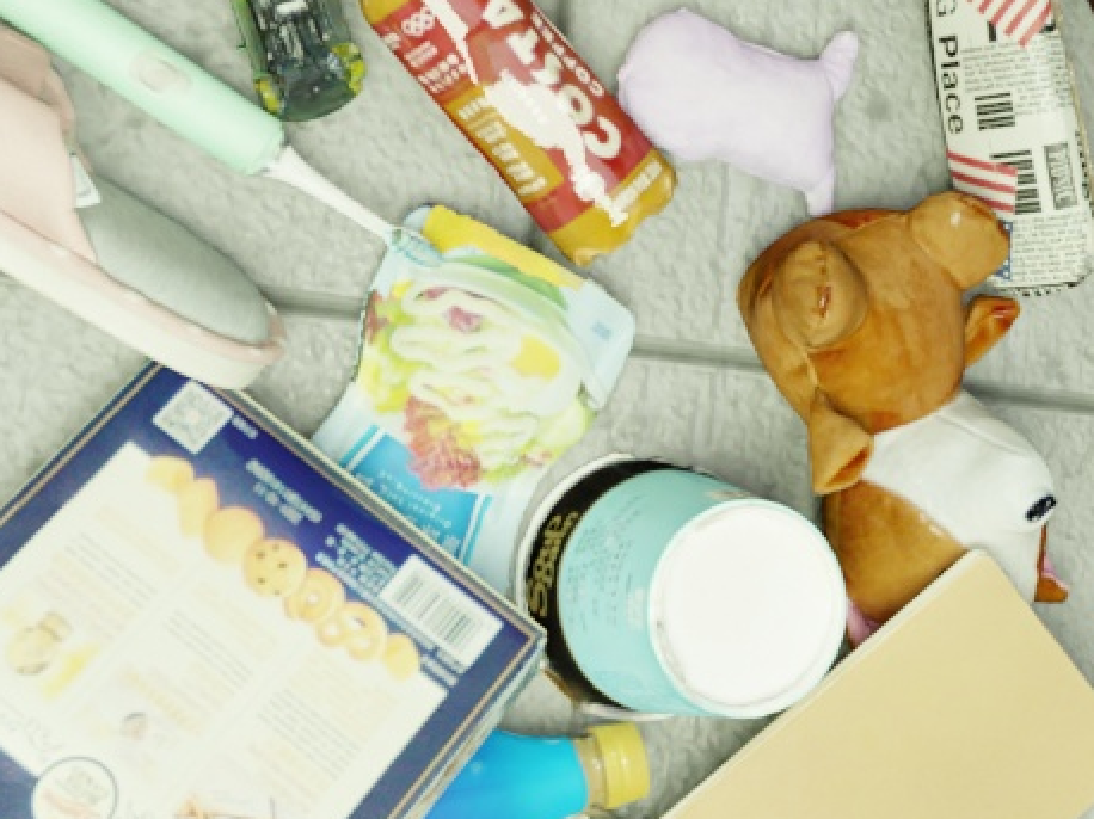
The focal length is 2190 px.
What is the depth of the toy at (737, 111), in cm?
92.5
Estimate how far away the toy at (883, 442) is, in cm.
90.3
